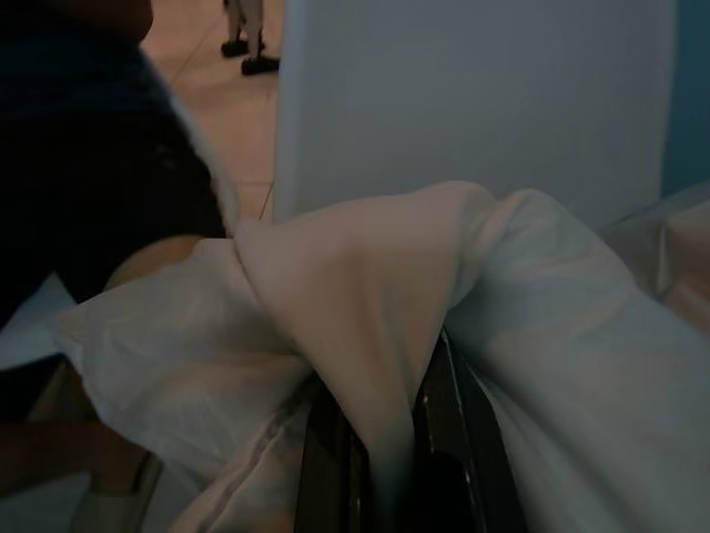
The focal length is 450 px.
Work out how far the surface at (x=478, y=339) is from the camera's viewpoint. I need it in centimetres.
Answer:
Roughly 9.7 cm
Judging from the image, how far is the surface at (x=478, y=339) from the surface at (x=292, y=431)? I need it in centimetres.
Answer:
Roughly 4.3 cm
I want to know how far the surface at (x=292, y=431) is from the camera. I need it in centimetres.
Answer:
Roughly 8.4 cm
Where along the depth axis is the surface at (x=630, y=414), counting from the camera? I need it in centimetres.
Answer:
Roughly 8.3 cm
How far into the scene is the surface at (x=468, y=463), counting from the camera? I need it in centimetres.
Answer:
Roughly 6.3 cm
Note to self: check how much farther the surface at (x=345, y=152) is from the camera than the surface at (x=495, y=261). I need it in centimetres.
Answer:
Roughly 22.1 cm
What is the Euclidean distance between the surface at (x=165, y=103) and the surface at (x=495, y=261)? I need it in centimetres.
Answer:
Roughly 60.7 cm
